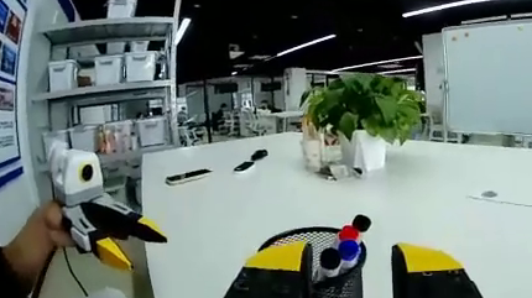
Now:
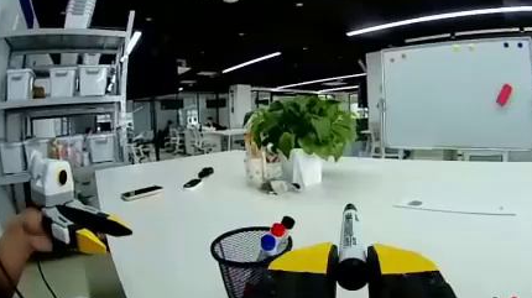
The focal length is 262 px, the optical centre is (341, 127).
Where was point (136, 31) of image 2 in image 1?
[185, 18]
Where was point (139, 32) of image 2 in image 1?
[188, 19]
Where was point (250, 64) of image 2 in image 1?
[304, 47]
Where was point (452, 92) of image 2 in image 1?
[517, 74]
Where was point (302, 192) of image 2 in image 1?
[364, 178]
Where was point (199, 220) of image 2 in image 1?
[250, 208]
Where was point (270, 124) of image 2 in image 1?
[329, 103]
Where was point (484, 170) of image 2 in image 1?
out of view
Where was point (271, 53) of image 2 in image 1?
[325, 36]
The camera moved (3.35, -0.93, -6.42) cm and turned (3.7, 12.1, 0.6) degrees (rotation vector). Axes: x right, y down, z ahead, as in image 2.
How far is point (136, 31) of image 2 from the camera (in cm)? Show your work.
Match in image 1: (185, 18)
Lens distortion: too large to triangulate
Depth ~ 321.0 cm
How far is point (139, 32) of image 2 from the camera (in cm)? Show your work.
Match in image 1: (188, 19)
Lens distortion: too large to triangulate
Depth ~ 324.8 cm
